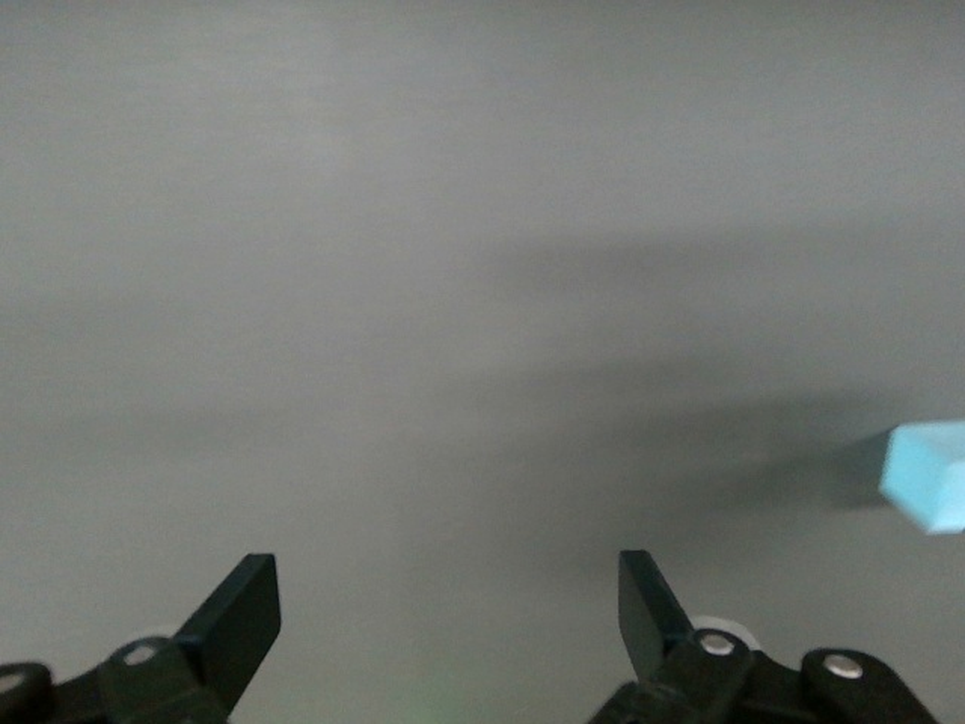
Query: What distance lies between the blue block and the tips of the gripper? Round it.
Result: It's 0.44 m.
